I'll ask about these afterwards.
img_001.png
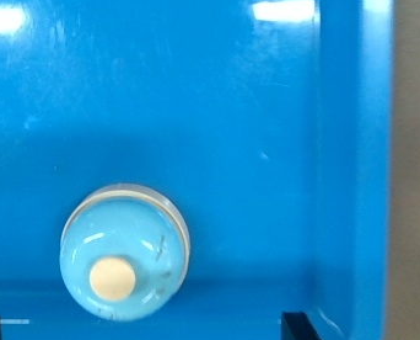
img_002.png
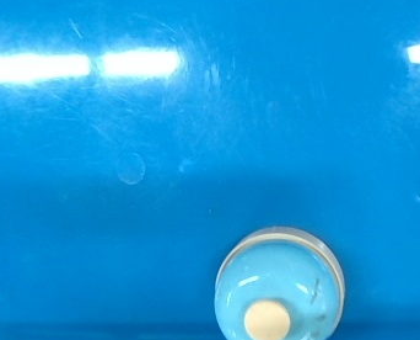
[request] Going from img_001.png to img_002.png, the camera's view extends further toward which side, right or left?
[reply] left
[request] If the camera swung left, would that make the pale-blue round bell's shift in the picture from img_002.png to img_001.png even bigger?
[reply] no
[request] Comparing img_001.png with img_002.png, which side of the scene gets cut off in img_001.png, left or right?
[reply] left
